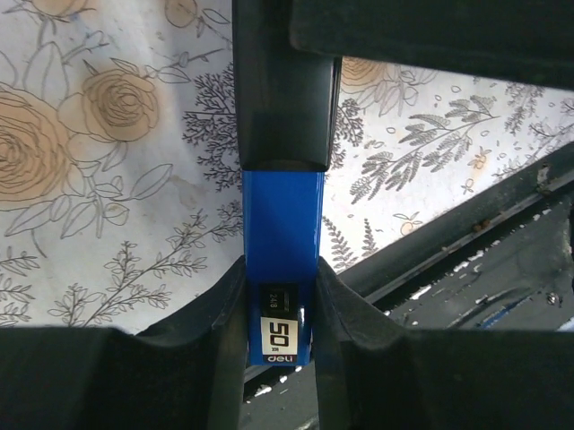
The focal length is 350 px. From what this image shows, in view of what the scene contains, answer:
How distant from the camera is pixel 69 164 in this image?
5.05 inches

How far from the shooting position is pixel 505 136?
0.216 m

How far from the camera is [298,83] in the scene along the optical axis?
8.8 centimetres

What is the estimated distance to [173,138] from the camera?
0.461 ft

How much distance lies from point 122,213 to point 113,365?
0.118 metres

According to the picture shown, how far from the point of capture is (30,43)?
0.378 ft

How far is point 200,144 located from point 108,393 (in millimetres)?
123

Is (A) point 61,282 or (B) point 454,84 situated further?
(B) point 454,84

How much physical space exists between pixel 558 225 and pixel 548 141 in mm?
68

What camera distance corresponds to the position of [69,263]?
0.137 m

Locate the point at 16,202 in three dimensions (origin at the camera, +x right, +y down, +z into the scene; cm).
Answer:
(-9.9, -0.6, 12.5)

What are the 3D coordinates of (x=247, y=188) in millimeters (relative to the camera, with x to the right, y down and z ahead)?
(-12, -9, 102)

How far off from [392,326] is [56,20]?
5.58 inches

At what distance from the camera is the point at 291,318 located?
12.0 cm

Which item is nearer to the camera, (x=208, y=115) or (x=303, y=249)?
(x=303, y=249)

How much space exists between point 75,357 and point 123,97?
121mm

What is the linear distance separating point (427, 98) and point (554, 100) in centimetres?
10.9

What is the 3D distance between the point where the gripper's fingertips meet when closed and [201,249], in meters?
0.037

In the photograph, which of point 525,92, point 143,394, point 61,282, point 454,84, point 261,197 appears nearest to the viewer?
point 143,394

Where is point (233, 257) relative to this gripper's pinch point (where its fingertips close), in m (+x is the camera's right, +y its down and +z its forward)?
(-0.022, -0.001, 0.015)

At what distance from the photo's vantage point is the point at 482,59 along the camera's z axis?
0.058 meters

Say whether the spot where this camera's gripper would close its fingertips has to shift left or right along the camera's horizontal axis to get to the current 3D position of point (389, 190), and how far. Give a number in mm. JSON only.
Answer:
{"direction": "right", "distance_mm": 59}

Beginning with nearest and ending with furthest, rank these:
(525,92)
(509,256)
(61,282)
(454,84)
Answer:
(61,282) < (454,84) < (525,92) < (509,256)

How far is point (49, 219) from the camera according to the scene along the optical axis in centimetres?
13.0

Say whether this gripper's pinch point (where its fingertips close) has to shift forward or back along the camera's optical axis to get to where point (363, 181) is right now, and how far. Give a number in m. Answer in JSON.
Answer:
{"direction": "forward", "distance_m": 0.033}

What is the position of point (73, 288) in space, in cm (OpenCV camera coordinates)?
(-8.7, 2.8, 14.0)

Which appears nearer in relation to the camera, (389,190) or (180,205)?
(180,205)
